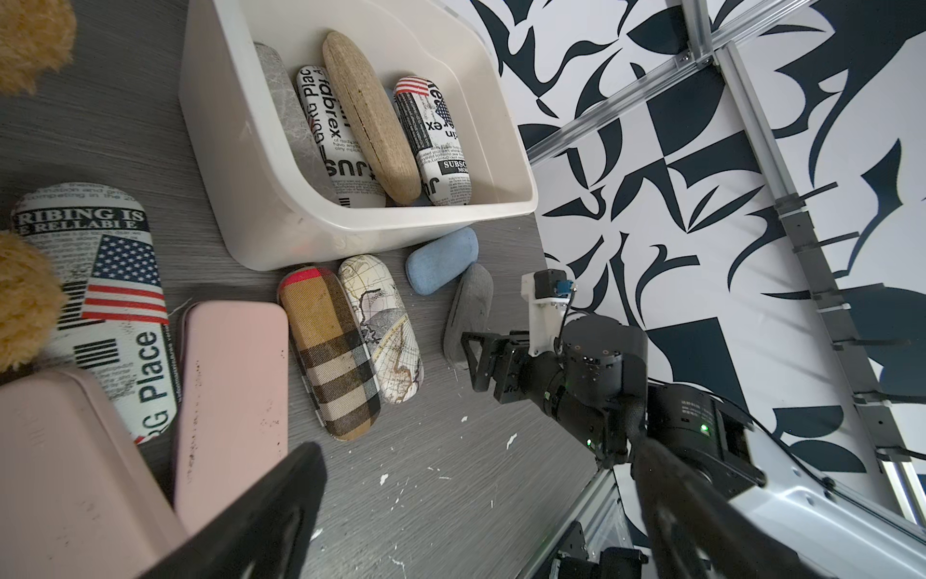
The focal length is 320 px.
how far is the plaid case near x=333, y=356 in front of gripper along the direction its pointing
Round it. 17 cm from the fingertips.
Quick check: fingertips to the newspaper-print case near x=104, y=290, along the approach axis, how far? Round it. 12 cm.
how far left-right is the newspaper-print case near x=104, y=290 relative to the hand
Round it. 23 cm to the left, roughly.
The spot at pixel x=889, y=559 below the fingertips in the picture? Yes.
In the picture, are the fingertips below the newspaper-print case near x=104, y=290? Yes.
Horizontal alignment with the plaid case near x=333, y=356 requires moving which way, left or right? Left, as far as I can tell.
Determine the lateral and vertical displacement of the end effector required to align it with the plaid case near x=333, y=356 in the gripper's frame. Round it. It's 13 cm to the left and 10 cm down in the gripper's frame.
